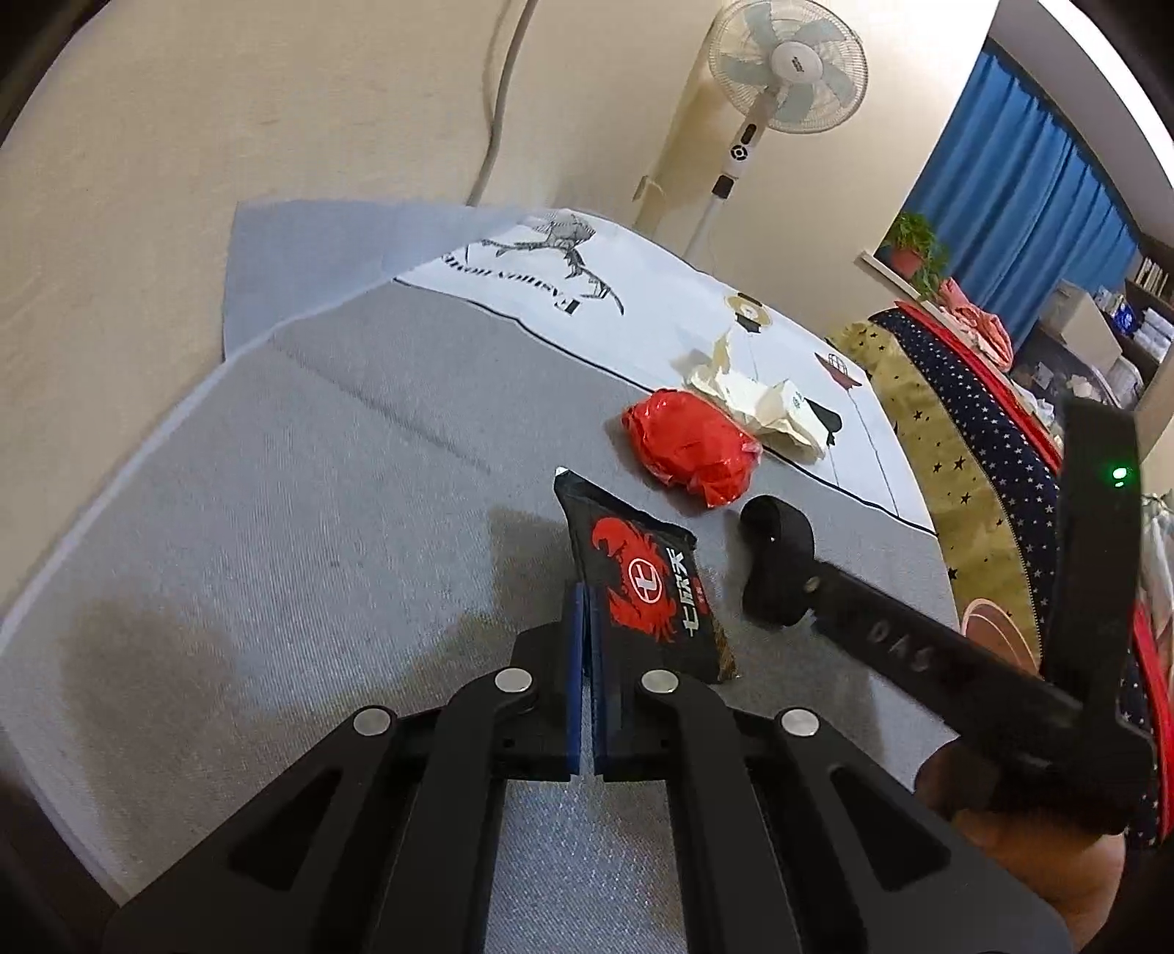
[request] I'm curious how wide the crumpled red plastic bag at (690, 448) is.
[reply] 0.073 m.
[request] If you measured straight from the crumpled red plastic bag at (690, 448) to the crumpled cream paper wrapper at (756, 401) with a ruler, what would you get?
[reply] 0.151 m.
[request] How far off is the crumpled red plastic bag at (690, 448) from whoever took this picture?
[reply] 0.213 m.
